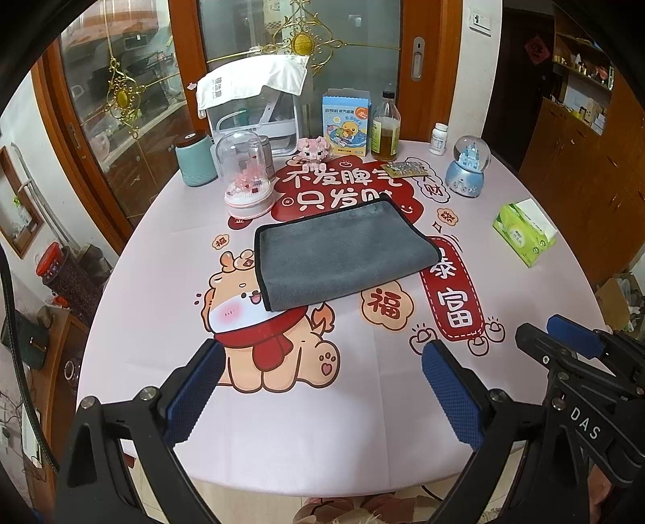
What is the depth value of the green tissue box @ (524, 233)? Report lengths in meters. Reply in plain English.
From the lens, the green tissue box @ (524, 233) is about 0.377 meters away.
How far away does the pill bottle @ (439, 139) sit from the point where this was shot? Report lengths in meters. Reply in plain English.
The z-distance from the camera to the pill bottle @ (439, 139) is 0.621 meters.
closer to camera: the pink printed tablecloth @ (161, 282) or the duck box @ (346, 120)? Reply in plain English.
The pink printed tablecloth @ (161, 282) and the duck box @ (346, 120) differ in depth, and the closer of them is the pink printed tablecloth.
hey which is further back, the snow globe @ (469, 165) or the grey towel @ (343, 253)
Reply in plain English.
For the snow globe @ (469, 165) versus the grey towel @ (343, 253), the deeper object is the snow globe.
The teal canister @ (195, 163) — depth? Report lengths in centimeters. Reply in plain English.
The teal canister @ (195, 163) lies at roughly 53.6 centimeters from the camera.
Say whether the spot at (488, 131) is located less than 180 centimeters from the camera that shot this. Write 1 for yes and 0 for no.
0
